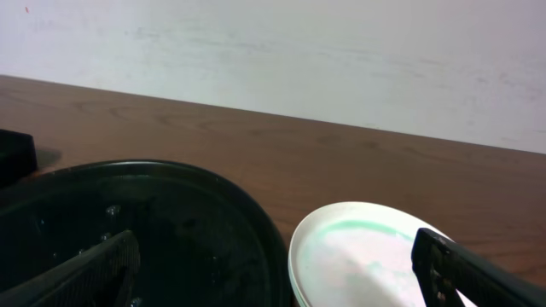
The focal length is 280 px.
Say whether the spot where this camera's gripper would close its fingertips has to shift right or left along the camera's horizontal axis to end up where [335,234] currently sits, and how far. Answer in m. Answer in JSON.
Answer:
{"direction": "right", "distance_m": 0.074}

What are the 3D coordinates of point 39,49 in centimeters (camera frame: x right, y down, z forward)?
(-55.1, -24.5, 65.5)

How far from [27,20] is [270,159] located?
656mm

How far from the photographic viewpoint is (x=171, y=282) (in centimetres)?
25.7

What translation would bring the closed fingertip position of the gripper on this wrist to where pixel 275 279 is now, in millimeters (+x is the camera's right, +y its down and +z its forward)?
(5, 87, 169)

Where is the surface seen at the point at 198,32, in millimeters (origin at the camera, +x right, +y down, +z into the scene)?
(-147, -243, 561)

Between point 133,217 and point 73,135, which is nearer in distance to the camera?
point 133,217

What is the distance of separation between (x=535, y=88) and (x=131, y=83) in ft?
2.71

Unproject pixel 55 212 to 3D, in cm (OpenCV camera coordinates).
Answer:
(-25.0, 7.0, 31.8)

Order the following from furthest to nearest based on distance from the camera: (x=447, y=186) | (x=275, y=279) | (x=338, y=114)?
(x=338, y=114) > (x=447, y=186) > (x=275, y=279)

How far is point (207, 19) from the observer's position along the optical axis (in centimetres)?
54.5

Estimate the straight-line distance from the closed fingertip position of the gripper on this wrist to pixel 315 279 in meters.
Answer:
0.20

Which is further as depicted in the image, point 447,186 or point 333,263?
point 447,186

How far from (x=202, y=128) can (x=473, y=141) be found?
560mm

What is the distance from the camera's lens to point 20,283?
0.803 feet

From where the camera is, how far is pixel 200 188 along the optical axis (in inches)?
14.75

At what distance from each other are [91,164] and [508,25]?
69.6 centimetres

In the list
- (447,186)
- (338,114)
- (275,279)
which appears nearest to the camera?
(275,279)

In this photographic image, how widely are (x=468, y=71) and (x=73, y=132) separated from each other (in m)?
0.73

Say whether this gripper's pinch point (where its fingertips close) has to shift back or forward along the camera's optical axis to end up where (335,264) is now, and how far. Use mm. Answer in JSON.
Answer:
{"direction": "forward", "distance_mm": 187}

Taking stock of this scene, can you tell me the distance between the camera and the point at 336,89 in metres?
0.57

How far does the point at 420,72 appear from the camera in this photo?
52.8cm

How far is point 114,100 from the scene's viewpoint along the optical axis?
0.62 m

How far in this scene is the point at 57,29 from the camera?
62.0 cm

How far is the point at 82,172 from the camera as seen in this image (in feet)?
1.20

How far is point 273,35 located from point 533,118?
528mm
